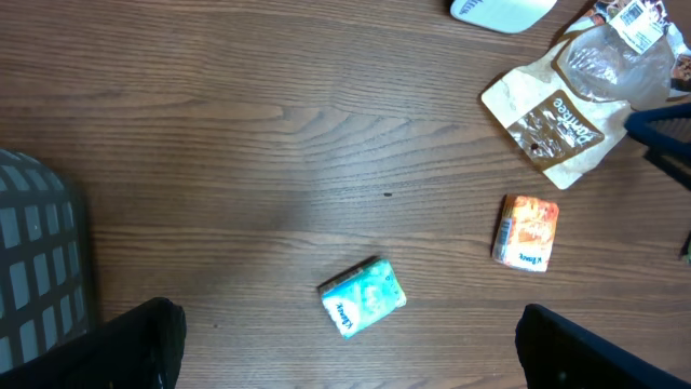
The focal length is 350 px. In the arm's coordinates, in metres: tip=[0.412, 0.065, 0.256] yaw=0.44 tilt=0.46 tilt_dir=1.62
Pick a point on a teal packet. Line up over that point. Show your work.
Teal packet: at (363, 295)
Going straight down, the gripper lands at: (298, 218)
Error right in the image ≈ 0.062 m
Error up in the image ≈ -0.072 m
Image right, in the arm's axes = (cos(yaw), sin(yaw)) = (cos(0.44), sin(0.44)) = (0.905, 0.426)
Image up, in the arm's axes = (-sin(yaw), cos(yaw)) = (-0.426, 0.905)
Move = error right × image right + error up × image up = 0.062 × (0.905, 0.426) + (-0.072) × (-0.426, 0.905) = (0.087, -0.039) m
Target = tip + move = (0.412, 0.065) + (0.087, -0.039) = (0.499, 0.026) m
Length of the move = √(0.087² + (-0.039)²) = 0.095 m
Lined up to begin with (within 0.02 m)? 0.095 ≥ 0.02, so no
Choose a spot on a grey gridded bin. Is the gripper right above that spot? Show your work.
Grey gridded bin: at (46, 287)
Going straight down, the gripper lands at: (298, 218)
Error right in the image ≈ -0.170 m
Error up in the image ≈ -0.036 m
Image right, in the arm's axes = (cos(yaw), sin(yaw)) = (cos(0.44), sin(0.44)) = (0.905, 0.426)
Image up, in the arm's axes = (-sin(yaw), cos(yaw)) = (-0.426, 0.905)
Move = error right × image right + error up × image up = -0.170 × (0.905, 0.426) + (-0.036) × (-0.426, 0.905) = (-0.139, -0.105) m
Target = tip + move = (0.412, 0.065) + (-0.139, -0.105) = (0.273, -0.040) m
Length of the move = √((-0.139)² + (-0.105)²) = 0.174 m
Lined up (within 0.02 m)? 0.174 ≥ 0.02, so no
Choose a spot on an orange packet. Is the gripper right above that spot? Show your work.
Orange packet: at (524, 241)
Going straight down, the gripper lands at: (298, 218)
Error right in the image ≈ 0.235 m
Error up in the image ≈ -0.022 m
Image right, in the arm's axes = (cos(yaw), sin(yaw)) = (cos(0.44), sin(0.44)) = (0.905, 0.426)
Image up, in the arm's axes = (-sin(yaw), cos(yaw)) = (-0.426, 0.905)
Move = error right × image right + error up × image up = 0.235 × (0.905, 0.426) + (-0.022) × (-0.426, 0.905) = (0.222, 0.080) m
Target = tip + move = (0.412, 0.065) + (0.222, 0.080) = (0.634, 0.145) m
Length of the move = √(0.222² + 0.080²) = 0.236 m
Lined up (within 0.02 m)? 0.236 ≥ 0.02, so no
